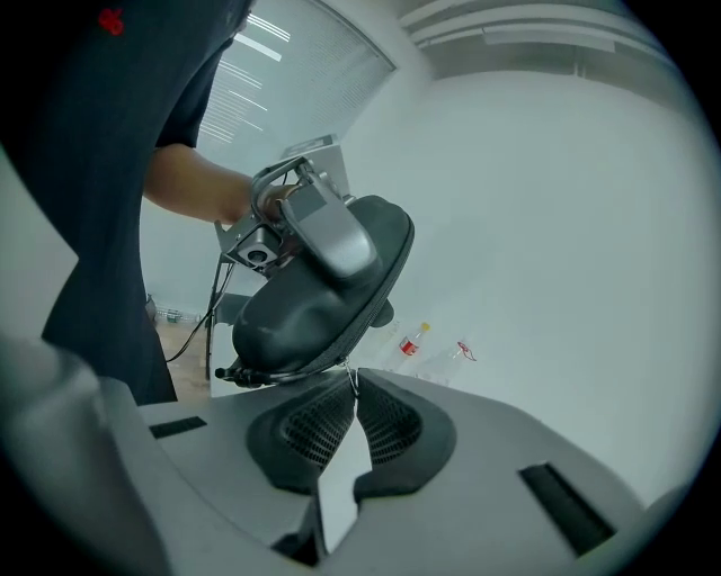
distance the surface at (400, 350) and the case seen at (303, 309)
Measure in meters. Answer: Straight line: 0.594 m.
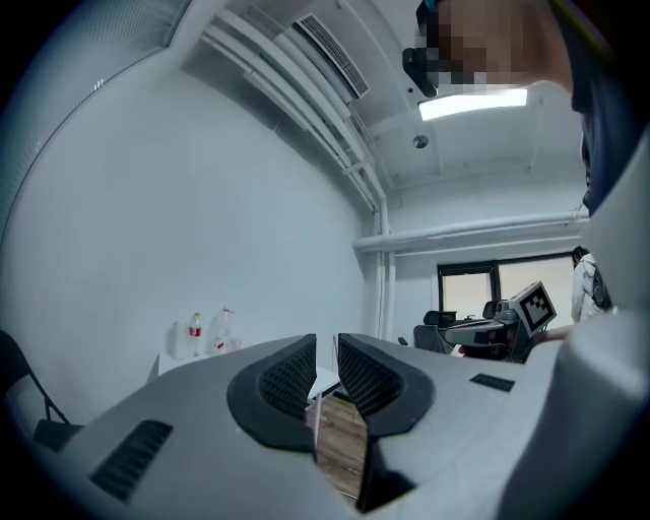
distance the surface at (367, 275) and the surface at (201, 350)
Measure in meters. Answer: Straight line: 2.357 m.
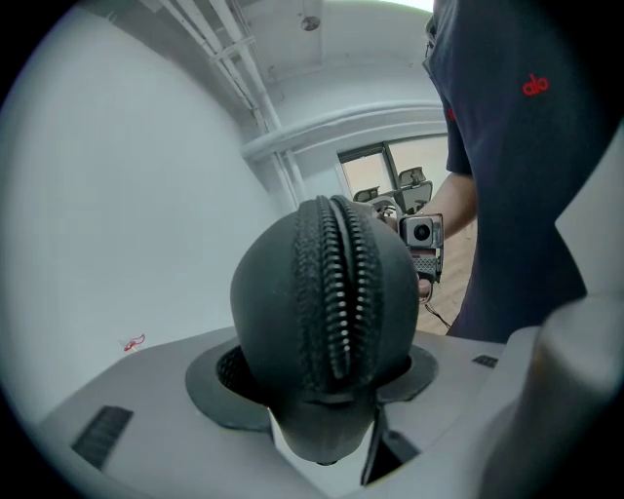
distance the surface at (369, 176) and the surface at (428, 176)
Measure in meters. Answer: Straight line: 1.246 m.
